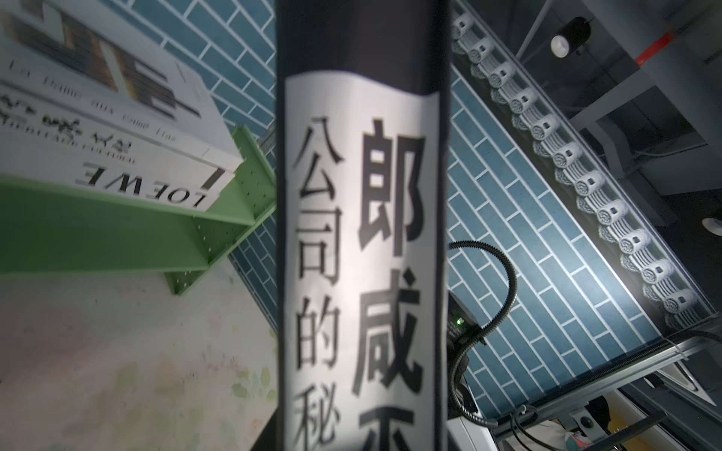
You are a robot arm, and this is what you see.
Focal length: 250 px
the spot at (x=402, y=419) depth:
6.2 centimeters
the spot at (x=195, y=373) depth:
53.3 centimeters
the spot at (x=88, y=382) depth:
39.6 centimeters
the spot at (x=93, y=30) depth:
25.8 centimeters
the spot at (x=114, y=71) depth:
25.2 centimeters
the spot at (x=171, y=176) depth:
32.0 centimeters
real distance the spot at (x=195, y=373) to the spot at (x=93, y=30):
53.6 centimeters
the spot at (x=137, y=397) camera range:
43.4 centimeters
